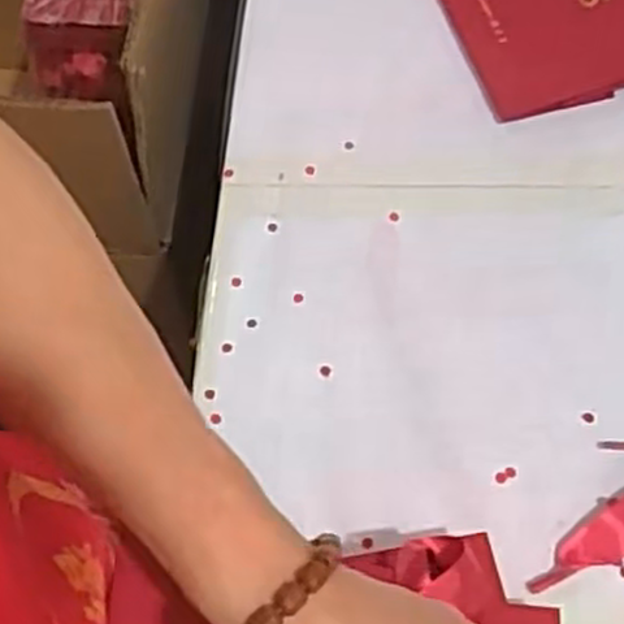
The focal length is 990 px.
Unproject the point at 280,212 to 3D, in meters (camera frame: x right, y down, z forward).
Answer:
(-0.017, -0.053, 0.533)

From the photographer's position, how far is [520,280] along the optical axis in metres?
0.504

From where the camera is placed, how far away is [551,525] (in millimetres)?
442

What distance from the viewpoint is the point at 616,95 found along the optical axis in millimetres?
560

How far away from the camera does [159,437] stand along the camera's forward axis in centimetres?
28.2

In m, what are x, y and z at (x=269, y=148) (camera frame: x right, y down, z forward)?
(-0.023, -0.090, 0.551)

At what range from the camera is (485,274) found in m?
0.505

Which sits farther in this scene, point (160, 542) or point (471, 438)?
point (471, 438)

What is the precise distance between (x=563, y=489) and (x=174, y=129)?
16.73 inches

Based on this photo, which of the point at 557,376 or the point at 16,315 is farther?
the point at 557,376

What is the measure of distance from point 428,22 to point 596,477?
0.296 m

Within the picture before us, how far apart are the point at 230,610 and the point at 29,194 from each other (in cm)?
13.6

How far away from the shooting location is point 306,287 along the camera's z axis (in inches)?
19.95

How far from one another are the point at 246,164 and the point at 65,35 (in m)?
0.377

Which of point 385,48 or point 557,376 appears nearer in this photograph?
point 557,376

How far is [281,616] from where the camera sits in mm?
270

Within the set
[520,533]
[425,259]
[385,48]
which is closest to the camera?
[520,533]

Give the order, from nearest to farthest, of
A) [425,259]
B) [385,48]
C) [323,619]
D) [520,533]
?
[323,619] → [520,533] → [425,259] → [385,48]

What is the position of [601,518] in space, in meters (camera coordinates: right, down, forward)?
(0.128, 0.091, 0.438)

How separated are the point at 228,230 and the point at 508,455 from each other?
188 mm

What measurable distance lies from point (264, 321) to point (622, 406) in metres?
0.177

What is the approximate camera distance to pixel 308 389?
1.572ft

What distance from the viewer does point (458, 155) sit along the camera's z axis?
543 millimetres
